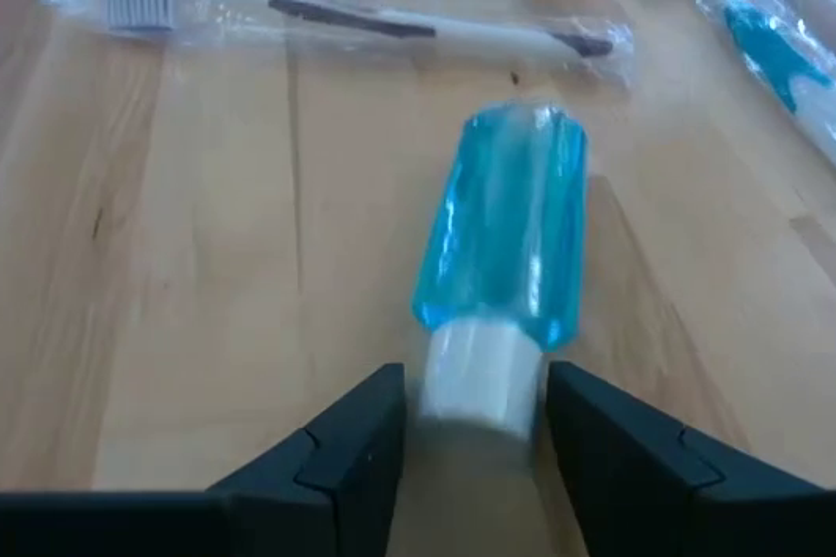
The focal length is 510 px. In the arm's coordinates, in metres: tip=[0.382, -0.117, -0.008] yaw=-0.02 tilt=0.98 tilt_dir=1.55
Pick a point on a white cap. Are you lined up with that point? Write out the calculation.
White cap: at (477, 370)
Going straight down, the gripper lands at: (481, 376)
Error right in the picture ≈ -0.002 m
Error up in the picture ≈ -0.007 m
Picture right, in the arm's axes = (cos(yaw), sin(yaw)) = (cos(-0.02), sin(-0.02)) = (1.000, -0.020)
Picture up, in the arm's axes = (-sin(yaw), cos(yaw)) = (0.020, 1.000)
Move = error right × picture right + error up × picture up = -0.002 × (1.000, -0.020) + (-0.007) × (0.020, 1.000) = (-0.002, -0.007) m
Goal = tip + move = (0.382, -0.117) + (-0.002, -0.007) = (0.380, -0.124) m
Length of the move = √((-0.002)² + (-0.007)²) = 0.007 m
Lined up (within 0.02 m)? 0.007 < 0.02, so yes
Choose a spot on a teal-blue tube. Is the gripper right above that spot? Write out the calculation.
Teal-blue tube: at (503, 221)
Going straight down, the gripper lands at: (481, 376)
Error right in the picture ≈ 0.004 m
Error up in the picture ≈ 0.027 m
Picture right, in the arm's axes = (cos(yaw), sin(yaw)) = (cos(-0.02), sin(-0.02)) = (1.000, -0.020)
Picture up, in the arm's axes = (-sin(yaw), cos(yaw)) = (0.020, 1.000)
Move = error right × picture right + error up × picture up = 0.004 × (1.000, -0.020) + 0.027 × (0.020, 1.000) = (0.005, 0.027) m
Goal = tip + move = (0.382, -0.117) + (0.005, 0.027) = (0.387, -0.090) m
Length of the move = √(0.005² + 0.027²) = 0.027 m
Lined up (within 0.02 m)? 0.027 ≥ 0.02, so no
